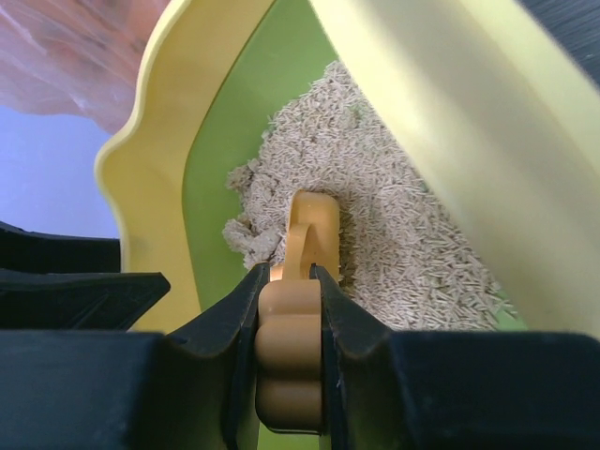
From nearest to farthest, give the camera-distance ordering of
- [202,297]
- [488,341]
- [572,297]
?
[488,341] → [572,297] → [202,297]

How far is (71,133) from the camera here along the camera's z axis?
0.746 m

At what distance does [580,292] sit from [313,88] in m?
0.254

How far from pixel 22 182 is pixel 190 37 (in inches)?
25.20

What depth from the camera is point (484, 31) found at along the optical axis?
0.429 ft

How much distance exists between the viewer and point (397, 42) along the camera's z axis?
95 mm

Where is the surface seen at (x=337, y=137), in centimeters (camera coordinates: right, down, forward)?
(3.3, -7.0, 28.0)

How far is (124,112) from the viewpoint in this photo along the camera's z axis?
0.261 m

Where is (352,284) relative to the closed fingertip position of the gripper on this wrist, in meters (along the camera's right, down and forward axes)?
(0.042, 0.021, 0.108)

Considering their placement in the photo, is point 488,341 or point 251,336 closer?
point 488,341

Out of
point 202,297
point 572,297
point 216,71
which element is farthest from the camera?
point 202,297

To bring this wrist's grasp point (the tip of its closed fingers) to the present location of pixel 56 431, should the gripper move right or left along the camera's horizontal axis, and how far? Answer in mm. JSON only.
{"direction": "left", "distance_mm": 17}

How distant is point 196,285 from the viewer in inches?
12.41

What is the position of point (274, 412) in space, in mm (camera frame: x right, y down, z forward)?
(-5, 44, 88)

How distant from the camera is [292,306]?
0.101 m

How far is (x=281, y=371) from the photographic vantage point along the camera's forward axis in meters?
0.090

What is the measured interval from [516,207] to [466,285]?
0.133 metres

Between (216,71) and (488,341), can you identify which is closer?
(488,341)

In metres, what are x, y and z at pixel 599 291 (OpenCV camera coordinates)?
(0.068, 0.014, 0.082)

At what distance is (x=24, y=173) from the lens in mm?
684

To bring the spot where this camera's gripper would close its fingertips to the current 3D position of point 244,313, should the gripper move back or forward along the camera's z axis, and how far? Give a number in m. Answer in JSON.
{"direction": "back", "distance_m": 0.055}

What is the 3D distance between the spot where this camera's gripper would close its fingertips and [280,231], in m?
0.151

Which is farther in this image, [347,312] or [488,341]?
[347,312]

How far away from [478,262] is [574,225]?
0.396 feet

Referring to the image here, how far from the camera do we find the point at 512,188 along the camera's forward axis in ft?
0.280

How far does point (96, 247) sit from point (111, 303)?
77 millimetres

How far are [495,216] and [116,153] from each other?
0.258m
